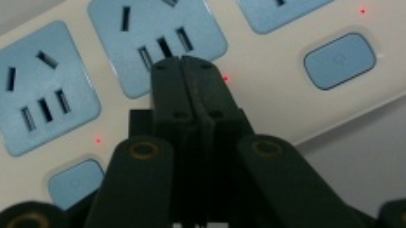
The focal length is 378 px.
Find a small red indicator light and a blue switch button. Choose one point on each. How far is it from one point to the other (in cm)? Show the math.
Small red indicator light: pixel (226, 78), depth ≈ 10.9 cm
Blue switch button: pixel (339, 60), depth ≈ 10.5 cm
Gap in the image plane ≈ 3.1 cm
Depth gap = 10.9 - 10.5 = 0.4 cm
Distance = √(gap in the image plane² + depth gap²) = √(3.1² + 0.4²) = 3.1 cm
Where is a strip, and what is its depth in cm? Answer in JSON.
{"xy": [389, 2], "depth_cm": 10.4}
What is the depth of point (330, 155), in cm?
12.9
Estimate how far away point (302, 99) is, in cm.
10.5
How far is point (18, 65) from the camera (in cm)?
12.2
